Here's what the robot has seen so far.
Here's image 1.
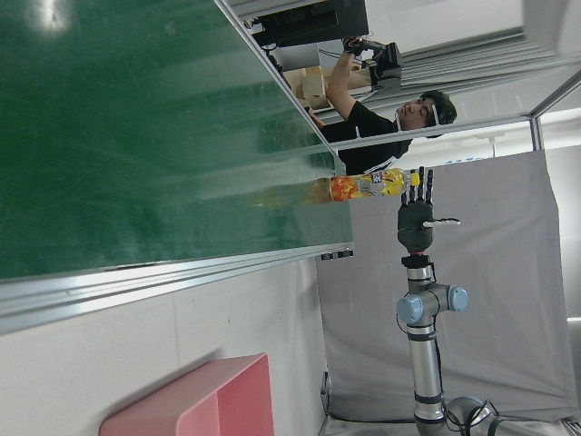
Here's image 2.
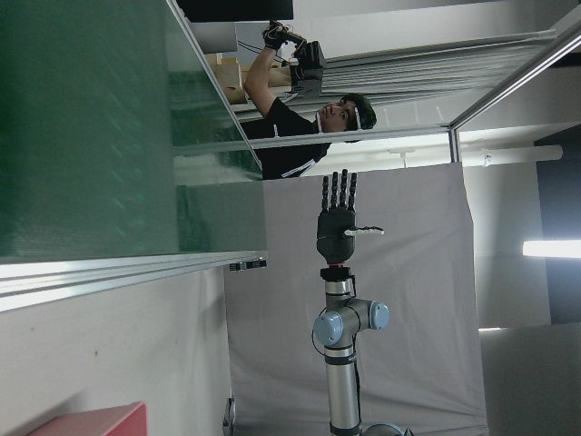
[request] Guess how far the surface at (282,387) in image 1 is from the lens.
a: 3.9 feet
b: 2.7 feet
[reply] a
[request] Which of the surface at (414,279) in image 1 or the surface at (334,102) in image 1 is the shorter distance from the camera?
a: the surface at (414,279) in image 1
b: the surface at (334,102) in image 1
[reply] a
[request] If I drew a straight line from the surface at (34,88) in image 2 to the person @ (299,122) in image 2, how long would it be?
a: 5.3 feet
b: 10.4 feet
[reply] a
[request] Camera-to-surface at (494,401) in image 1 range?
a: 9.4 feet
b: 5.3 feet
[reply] b
